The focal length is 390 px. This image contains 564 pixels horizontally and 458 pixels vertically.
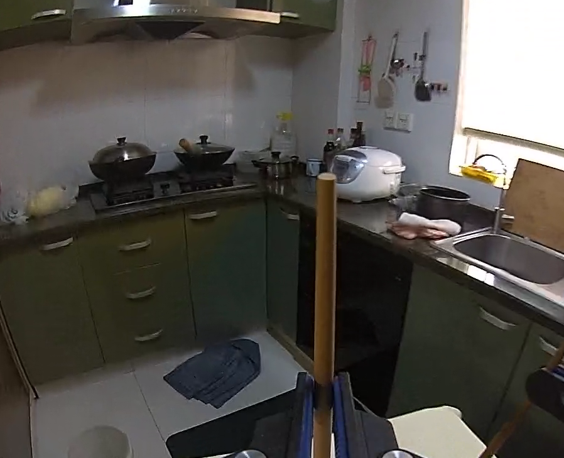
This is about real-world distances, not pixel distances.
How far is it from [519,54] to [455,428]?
1398mm

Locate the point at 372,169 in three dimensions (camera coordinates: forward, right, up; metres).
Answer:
(1.512, 0.355, 0.245)

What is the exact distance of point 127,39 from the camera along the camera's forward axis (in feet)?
5.761

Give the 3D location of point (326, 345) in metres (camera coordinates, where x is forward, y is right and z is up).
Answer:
(0.117, 0.014, -0.036)

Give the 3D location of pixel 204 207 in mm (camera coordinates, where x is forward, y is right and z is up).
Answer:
(1667, -337, 98)

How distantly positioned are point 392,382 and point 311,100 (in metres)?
1.621

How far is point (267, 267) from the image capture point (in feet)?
6.306

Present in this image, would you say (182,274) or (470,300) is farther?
(182,274)

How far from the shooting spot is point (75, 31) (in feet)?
4.605

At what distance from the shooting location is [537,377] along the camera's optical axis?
0.150m

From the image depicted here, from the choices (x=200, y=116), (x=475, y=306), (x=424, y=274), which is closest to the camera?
(x=475, y=306)

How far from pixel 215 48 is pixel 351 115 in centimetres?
86.1

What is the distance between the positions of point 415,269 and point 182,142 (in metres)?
1.098

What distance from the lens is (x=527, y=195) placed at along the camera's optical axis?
1224 mm

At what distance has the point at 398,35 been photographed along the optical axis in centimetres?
166.5

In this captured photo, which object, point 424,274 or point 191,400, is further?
point 191,400

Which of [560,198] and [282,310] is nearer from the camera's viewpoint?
[560,198]

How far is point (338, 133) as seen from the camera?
200.4 centimetres

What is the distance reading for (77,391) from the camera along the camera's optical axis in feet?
5.052

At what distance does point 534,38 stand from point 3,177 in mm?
2434

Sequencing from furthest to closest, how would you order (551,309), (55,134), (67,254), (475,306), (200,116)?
(200,116) → (55,134) → (67,254) → (475,306) → (551,309)

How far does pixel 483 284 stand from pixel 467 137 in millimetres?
877

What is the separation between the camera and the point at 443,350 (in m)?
1.018
